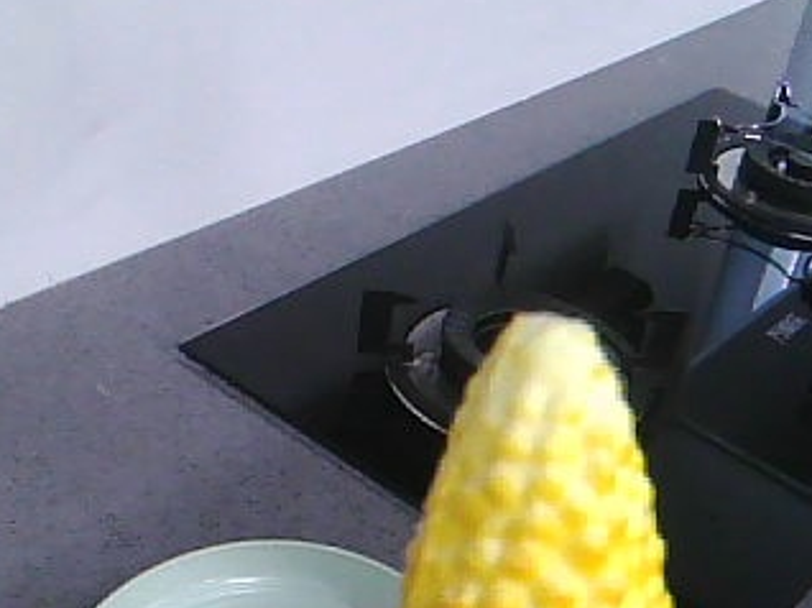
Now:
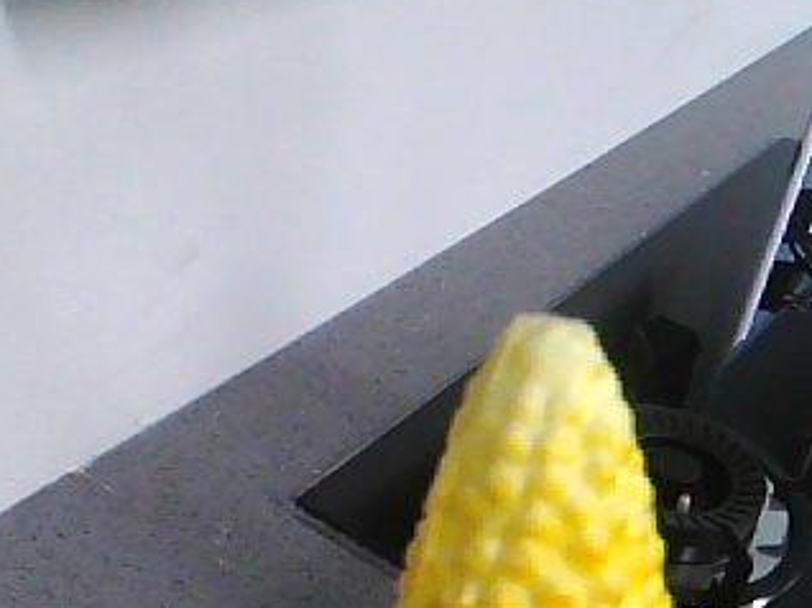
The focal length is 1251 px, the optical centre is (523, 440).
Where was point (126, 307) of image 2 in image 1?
[35, 170]
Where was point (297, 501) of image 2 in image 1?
[180, 348]
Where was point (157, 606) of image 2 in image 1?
[39, 416]
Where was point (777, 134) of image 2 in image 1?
[711, 84]
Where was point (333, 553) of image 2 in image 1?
[203, 388]
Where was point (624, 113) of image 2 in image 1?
[557, 57]
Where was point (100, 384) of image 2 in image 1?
[13, 237]
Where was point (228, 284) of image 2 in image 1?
[137, 163]
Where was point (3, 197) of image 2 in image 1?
out of view
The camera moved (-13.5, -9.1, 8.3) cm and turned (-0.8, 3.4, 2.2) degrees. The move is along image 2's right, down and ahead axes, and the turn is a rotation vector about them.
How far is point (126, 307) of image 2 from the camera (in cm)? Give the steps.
Match in image 1: (35, 170)
Lens distortion: small
With the camera's turn undone = (35, 170) rotated by (0.8, -3.4, -2.2) degrees = (-65, 165)
Disparity in x = -65 - 126 = -191 px
Pixels from centre = -65 - 523 = -588 px
Depth = (focal length * move right - pixels from centre * move ahead) / disparity = (1251 * (-13.5) - (-588) * 8.3) / (-191) = (-16888.5 - (-4880.4)) / (-191) = -12008.1 / (-191) = 62.9 cm
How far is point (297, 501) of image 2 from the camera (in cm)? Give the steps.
Match in image 1: (180, 348)
Lens distortion: small
With the camera's turn undone = (180, 348) rotated by (0.8, -3.4, -2.2) degrees = (95, 344)
Disparity in x = 95 - 297 = -202 px
Pixels from centre = 95 - 523 = -428 px
Depth = (focal length * move right - pixels from centre * move ahead) / disparity = (1251 * (-13.5) - (-428) * 8.3) / (-202) = (-16888.5 - (-3552.4)) / (-202) = -13336.1 / (-202) = 66.0 cm
